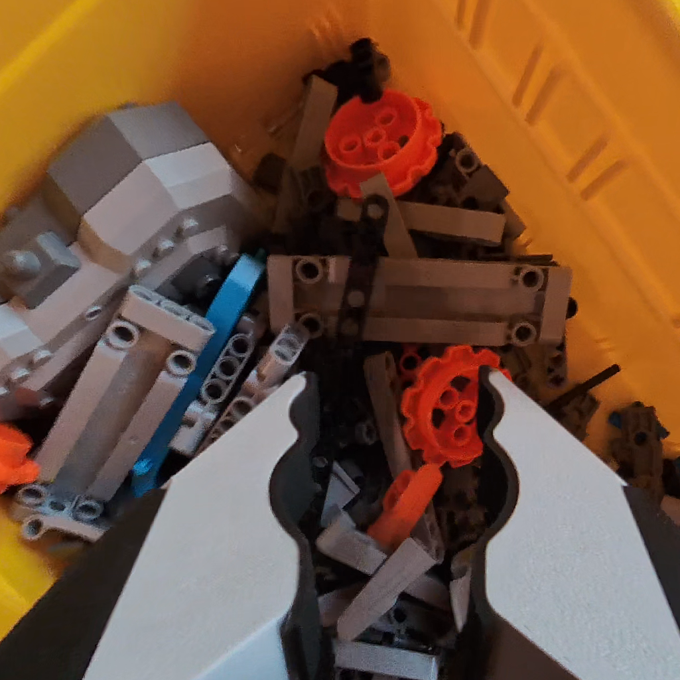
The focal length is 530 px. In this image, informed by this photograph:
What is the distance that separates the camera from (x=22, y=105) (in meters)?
0.137

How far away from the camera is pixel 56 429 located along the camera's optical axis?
161 mm

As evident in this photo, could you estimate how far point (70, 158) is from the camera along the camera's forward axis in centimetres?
14.2

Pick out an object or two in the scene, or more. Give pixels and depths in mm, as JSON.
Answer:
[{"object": "yellow bin", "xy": [661, 173], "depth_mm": 109}, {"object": "orange gear", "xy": [443, 407], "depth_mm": 158}]

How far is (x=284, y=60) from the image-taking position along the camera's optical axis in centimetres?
17.7

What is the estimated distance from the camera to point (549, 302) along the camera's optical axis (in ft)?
0.510

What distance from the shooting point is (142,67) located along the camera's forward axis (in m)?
0.148

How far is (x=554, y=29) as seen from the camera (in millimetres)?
114

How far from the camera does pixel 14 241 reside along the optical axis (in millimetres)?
148

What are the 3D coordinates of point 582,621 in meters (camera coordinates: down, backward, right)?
(0.037, -0.061, 0.032)
